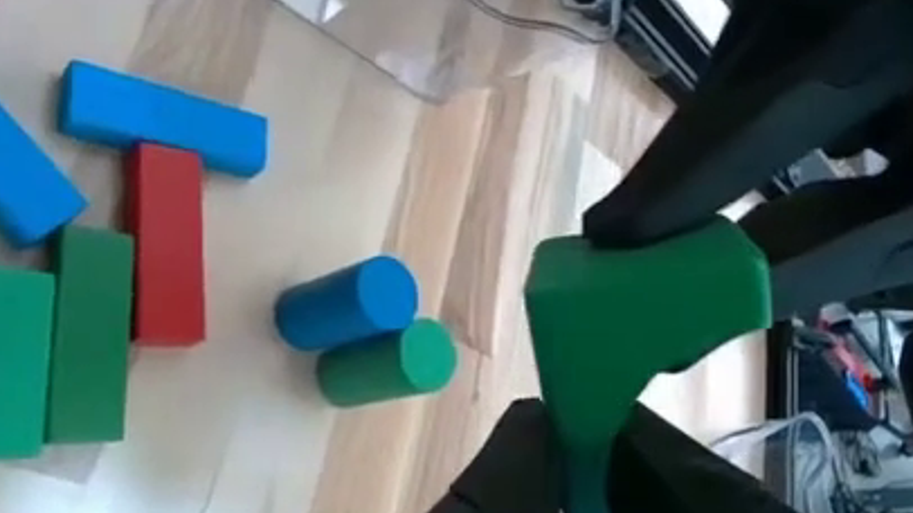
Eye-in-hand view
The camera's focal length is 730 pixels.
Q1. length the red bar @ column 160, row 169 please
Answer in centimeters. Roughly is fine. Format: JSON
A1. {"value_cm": 8}

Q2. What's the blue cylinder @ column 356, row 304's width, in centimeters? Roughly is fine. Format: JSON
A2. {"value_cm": 3}

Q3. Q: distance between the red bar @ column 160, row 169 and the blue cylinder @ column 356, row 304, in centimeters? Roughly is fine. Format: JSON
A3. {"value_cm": 9}

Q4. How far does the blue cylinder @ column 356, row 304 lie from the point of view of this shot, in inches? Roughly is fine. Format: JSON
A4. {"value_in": 11}

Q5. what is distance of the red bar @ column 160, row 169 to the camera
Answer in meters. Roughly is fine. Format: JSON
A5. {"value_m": 0.27}

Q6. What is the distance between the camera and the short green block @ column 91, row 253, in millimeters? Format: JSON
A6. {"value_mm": 249}

